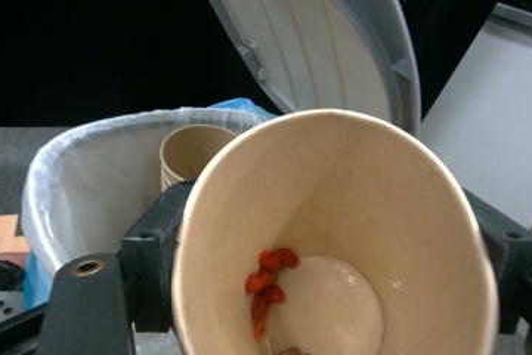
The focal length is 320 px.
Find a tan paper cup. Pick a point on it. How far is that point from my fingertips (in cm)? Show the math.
Where the fingertips would meet: pixel (308, 202), depth ≈ 11.2 cm
Tan paper cup: pixel (325, 185), depth ≈ 11.9 cm
Ahead = object depth − fingertip depth = 11.9 − 11.2 = 0.7 cm
Right of the fingertips ≈ 0.7 cm
Down from the fingertips ≈ -0.6 cm
Total distance = √(ahead² + right² + down²) = √(0.7² + 0.7² + (-0.6)²) = 1.2 cm
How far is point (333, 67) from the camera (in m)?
0.19
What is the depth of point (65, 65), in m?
1.10
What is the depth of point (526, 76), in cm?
124.3
